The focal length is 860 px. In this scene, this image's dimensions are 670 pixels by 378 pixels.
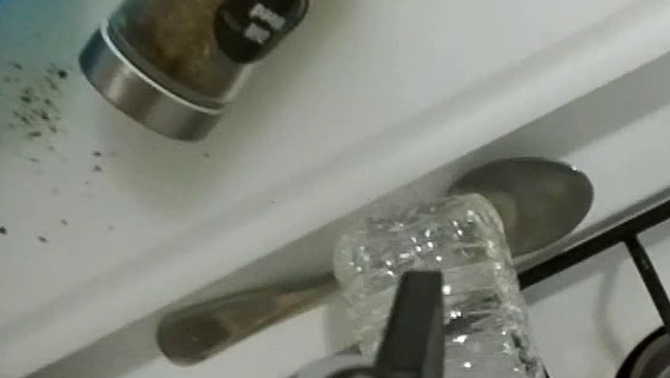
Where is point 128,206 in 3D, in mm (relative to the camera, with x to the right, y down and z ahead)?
(-75, 7, 345)

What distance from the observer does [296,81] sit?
0.320 m

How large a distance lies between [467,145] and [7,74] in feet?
0.540

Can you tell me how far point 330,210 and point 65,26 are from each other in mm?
111

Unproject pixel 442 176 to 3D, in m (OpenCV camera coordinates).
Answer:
(0.043, -0.005, 0.340)

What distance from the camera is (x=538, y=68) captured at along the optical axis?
11.93 inches

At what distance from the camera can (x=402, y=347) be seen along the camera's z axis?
12.8cm

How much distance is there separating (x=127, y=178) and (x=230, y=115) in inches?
1.82

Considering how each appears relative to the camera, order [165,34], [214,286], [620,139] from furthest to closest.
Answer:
[214,286]
[620,139]
[165,34]

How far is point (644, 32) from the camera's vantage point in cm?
29.3

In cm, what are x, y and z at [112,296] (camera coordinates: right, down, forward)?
(-8.4, 4.2, 35.7)

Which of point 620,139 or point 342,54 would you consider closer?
point 342,54

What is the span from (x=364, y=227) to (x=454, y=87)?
6.7cm

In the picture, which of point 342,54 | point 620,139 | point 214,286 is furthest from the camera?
point 214,286

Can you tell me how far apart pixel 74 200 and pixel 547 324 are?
20.3cm

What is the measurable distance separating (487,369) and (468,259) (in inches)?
1.67

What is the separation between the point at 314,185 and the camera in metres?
0.331

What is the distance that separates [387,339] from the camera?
0.430 feet

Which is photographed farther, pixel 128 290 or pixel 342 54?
pixel 128 290

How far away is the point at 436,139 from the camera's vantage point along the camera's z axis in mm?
317

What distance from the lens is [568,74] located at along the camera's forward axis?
11.88 inches

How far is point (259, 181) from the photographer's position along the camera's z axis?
0.334m

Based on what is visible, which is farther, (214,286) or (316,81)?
(214,286)
